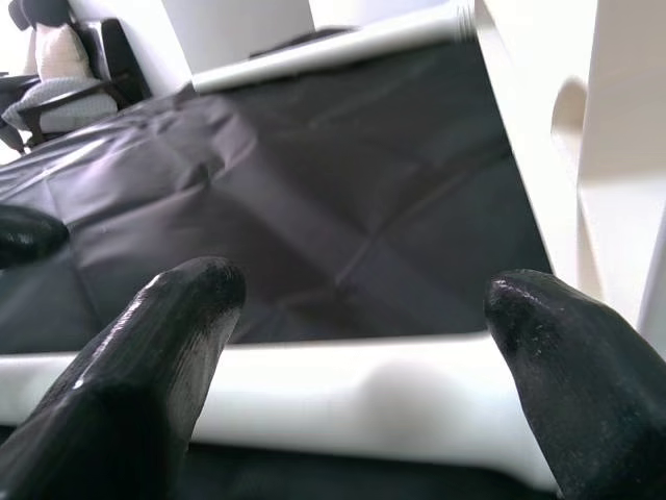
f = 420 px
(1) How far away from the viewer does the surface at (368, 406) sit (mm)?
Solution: about 130 millimeters
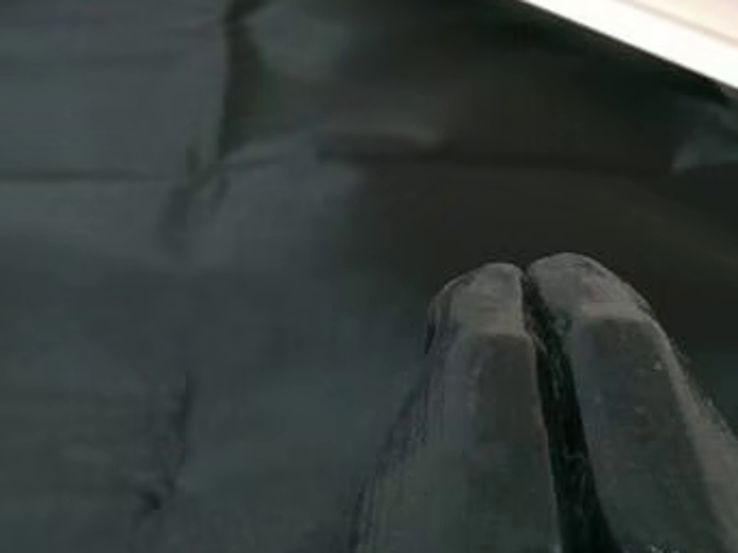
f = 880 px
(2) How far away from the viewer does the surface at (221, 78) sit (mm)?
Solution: about 322 millimeters
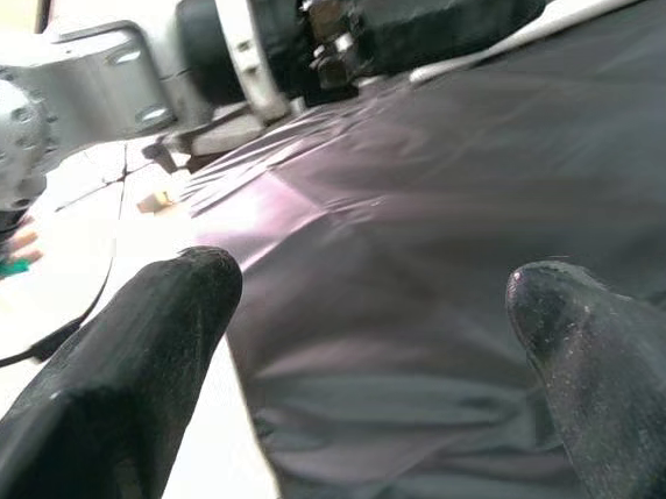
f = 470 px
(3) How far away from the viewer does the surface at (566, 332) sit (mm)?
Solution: about 77 millimeters
